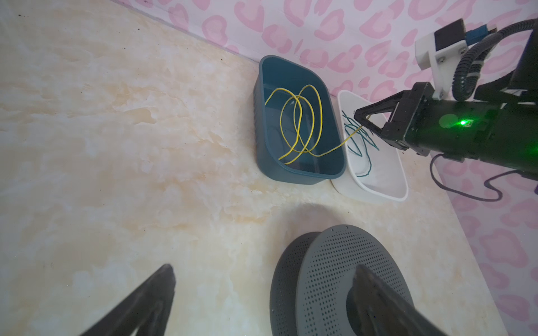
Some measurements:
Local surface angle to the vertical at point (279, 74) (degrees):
8 degrees
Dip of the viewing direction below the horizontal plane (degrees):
53 degrees
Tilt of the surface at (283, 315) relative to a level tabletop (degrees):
72 degrees
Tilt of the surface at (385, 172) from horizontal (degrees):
84 degrees
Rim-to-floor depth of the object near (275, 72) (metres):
0.064 meters
